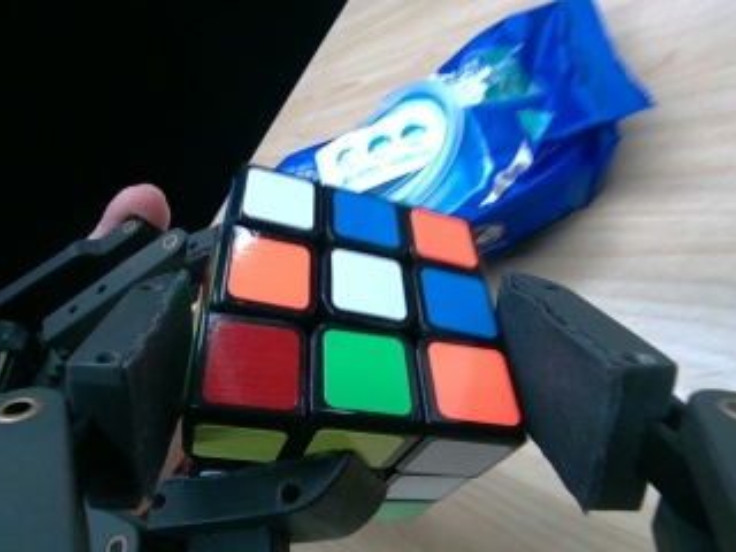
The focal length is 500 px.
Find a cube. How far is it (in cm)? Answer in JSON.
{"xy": [357, 286], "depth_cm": 9.6}
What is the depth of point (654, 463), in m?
0.062
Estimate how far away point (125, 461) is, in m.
0.067
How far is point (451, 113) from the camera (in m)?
0.232
